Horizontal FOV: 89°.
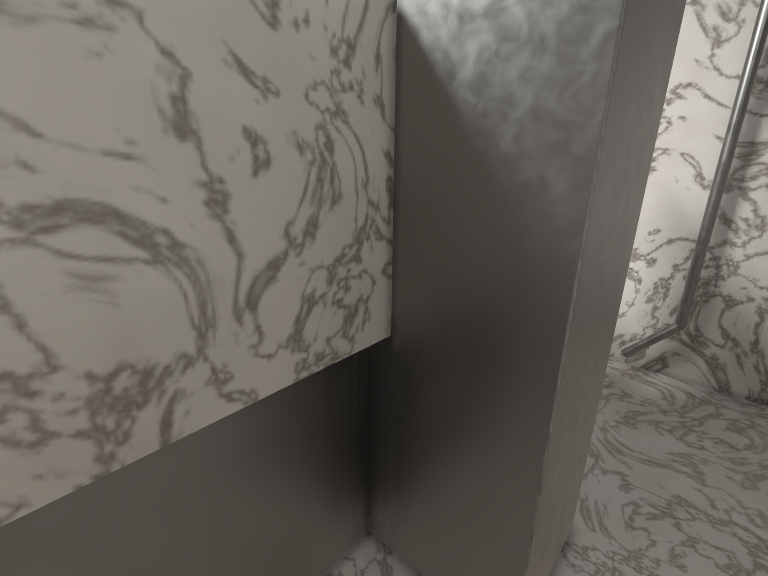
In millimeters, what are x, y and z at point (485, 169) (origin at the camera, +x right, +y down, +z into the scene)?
(222, -259, 855)

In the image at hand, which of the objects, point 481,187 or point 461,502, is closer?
point 481,187

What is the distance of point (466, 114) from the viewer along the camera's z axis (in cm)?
85.5

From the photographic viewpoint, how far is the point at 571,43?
0.695 meters

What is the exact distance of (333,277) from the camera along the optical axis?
94.3cm

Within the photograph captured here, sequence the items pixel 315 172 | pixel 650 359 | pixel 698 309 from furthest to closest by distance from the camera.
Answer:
pixel 650 359 → pixel 698 309 → pixel 315 172

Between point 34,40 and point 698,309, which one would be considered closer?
point 34,40

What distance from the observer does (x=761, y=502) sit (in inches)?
65.04

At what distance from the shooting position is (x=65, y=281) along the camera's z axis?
554mm

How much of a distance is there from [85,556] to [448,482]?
34.08 inches

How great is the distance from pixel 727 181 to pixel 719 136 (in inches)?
9.94

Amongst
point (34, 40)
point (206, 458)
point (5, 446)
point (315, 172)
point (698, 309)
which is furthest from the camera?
point (698, 309)

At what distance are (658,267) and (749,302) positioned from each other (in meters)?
0.478

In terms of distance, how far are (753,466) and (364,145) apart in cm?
233.2

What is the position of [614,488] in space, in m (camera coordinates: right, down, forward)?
(1.010, 0.878, 1.714)

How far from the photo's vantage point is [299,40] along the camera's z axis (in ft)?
2.435

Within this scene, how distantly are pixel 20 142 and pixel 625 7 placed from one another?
90.3 centimetres

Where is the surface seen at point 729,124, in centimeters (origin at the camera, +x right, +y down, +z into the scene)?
(180.6, -85.5, 204.6)

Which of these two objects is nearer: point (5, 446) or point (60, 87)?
point (60, 87)

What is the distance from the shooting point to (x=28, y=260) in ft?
1.705

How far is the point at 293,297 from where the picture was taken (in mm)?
866

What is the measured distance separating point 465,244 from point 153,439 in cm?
74.9

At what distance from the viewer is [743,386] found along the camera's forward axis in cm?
235.4
